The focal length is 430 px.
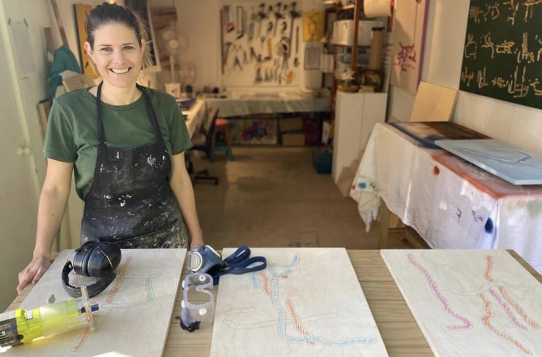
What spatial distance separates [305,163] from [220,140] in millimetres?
1141

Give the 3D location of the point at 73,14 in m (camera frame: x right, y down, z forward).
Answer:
(-0.77, -0.64, 1.69)

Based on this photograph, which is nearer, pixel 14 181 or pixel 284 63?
pixel 14 181

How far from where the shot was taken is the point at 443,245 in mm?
1779

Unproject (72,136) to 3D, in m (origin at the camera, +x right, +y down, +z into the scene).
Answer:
(-0.55, -0.12, 1.20)

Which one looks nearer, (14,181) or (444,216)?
(14,181)

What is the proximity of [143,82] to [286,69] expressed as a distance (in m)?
4.02

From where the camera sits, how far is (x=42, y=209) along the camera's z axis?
1.17 meters

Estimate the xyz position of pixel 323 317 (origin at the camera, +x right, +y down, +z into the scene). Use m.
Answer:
(0.10, 0.27, 0.83)

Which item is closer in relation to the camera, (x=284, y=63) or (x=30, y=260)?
(x=30, y=260)

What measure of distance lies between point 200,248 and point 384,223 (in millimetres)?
1900

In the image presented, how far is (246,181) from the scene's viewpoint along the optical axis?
419cm

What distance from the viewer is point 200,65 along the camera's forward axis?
17.7 feet

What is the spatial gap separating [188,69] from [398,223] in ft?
11.4

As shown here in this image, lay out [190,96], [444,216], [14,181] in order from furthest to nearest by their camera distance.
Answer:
[190,96] → [444,216] → [14,181]

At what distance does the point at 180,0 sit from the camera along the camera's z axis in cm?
335

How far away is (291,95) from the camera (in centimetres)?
552

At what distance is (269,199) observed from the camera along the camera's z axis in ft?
12.2

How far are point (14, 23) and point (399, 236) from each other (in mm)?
2302

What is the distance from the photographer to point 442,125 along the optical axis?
7.80 feet

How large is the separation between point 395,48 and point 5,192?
287 cm

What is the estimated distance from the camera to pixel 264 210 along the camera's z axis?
3.50 m

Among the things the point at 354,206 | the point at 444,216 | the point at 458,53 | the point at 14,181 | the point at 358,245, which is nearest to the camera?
the point at 14,181
